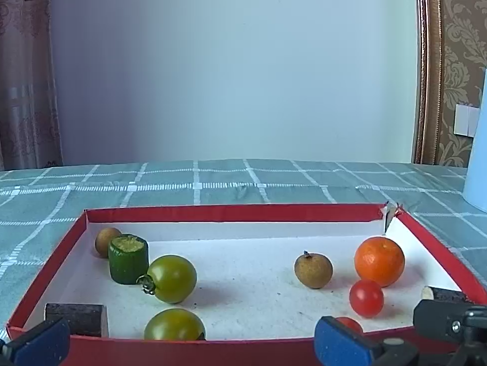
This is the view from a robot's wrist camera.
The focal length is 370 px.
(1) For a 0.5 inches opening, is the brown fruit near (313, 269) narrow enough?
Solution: No.
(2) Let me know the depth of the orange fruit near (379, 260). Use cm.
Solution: Roughly 26.7 centimeters from the viewpoint.
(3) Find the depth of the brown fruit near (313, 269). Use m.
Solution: 0.270 meters or so.
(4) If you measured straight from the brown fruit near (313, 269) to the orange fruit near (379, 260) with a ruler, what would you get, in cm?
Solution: My estimate is 5.6 centimeters.
